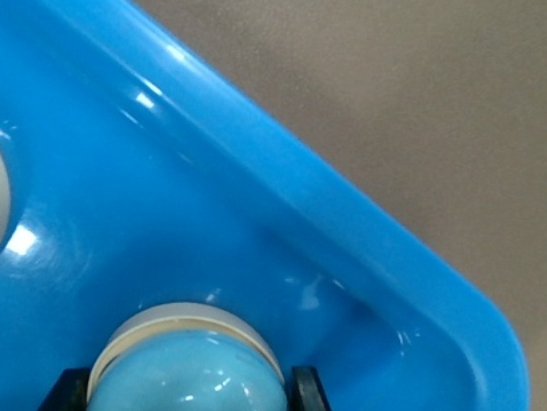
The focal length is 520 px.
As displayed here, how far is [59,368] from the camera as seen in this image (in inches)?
6.37

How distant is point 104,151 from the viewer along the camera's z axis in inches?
5.93

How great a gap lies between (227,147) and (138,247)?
52mm

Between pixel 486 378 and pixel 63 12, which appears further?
pixel 486 378

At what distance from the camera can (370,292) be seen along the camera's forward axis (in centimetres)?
15.1

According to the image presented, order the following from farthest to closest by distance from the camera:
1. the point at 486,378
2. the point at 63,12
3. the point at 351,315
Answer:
the point at 351,315 → the point at 486,378 → the point at 63,12

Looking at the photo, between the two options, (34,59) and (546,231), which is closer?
(34,59)

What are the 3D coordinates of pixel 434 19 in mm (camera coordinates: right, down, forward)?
(47, -54, 155)

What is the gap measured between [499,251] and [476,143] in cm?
3.5

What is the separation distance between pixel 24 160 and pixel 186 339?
0.240 ft

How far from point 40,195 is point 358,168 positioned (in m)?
0.097

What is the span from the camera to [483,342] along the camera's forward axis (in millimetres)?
138

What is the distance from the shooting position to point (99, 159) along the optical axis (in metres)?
0.151

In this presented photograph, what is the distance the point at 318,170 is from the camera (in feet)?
0.413

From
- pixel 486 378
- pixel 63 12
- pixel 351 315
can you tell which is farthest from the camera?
pixel 351 315

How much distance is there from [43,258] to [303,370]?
0.086 metres

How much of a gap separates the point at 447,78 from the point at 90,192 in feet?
0.370

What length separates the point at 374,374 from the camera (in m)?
0.167

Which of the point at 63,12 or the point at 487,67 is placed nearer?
the point at 63,12

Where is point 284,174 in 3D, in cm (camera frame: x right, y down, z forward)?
(0.2, -0.8, 12.5)

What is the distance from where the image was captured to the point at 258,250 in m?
0.159

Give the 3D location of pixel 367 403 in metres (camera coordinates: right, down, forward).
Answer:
(0.029, 0.063, 0.168)

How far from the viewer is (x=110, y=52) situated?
117mm
